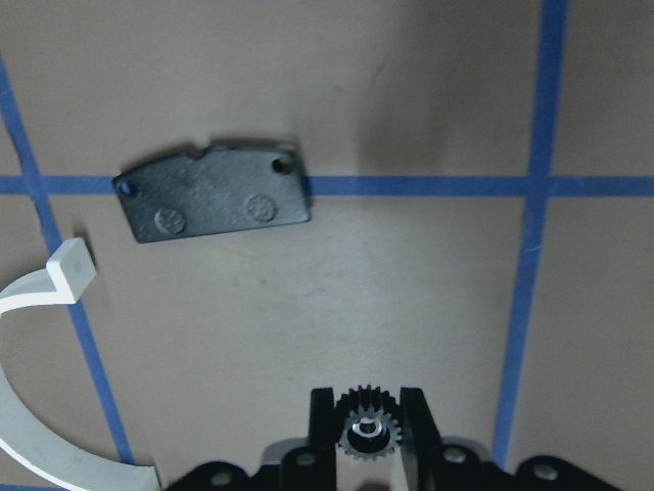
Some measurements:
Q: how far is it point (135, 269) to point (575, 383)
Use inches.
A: 9.7 in
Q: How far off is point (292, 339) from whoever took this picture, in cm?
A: 26.4 cm
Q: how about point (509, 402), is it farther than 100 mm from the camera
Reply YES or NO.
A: YES
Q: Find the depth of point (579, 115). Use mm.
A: 199 mm
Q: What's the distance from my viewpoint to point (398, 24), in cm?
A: 19.1 cm
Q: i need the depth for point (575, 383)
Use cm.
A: 26.1 cm
